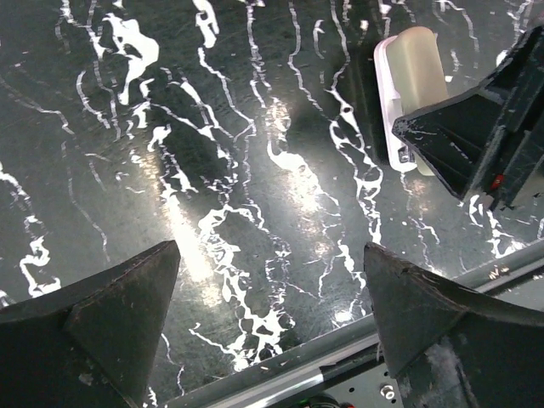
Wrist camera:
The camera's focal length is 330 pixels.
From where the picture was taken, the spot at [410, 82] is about 22.8 cm away.
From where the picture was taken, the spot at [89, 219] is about 25.3 cm away.
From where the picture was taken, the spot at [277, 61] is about 25.3 cm away.
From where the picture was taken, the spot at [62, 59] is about 22.3 cm away.
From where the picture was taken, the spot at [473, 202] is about 32.5 cm away.
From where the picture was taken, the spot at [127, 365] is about 10.0 cm away.
